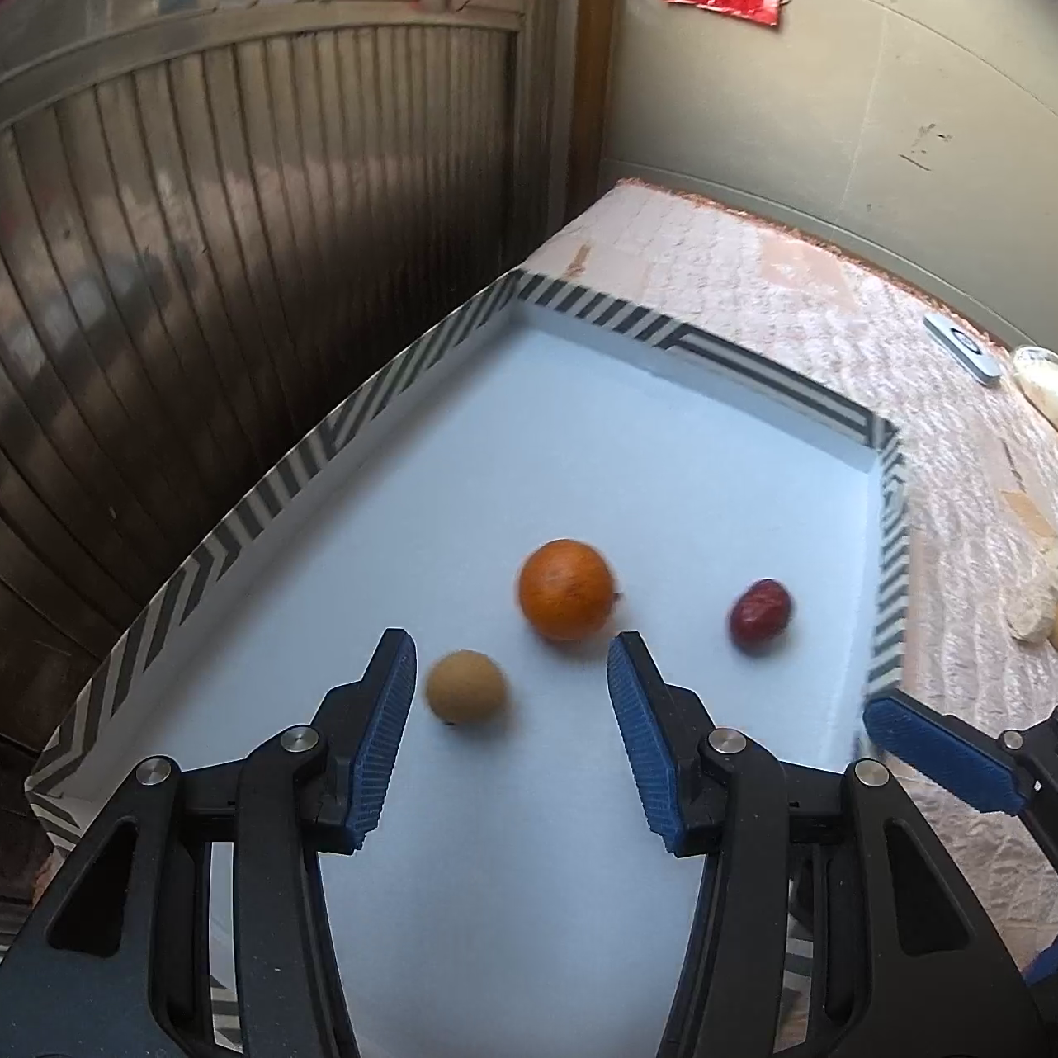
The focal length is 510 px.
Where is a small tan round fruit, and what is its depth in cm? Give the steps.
Pixel: (467, 687)
Edge pixels: (426, 696), (503, 676)
Span in pixels = sqrt((503 - 426)^2 + (696 - 676)^2) = 80 px
True span ≈ 2.3 cm
Distance = focal length * true span / span in pixels = 510 * 2.3 / 80 = 14.7 cm
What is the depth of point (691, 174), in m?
0.591
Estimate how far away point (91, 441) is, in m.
0.188
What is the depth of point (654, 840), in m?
0.130
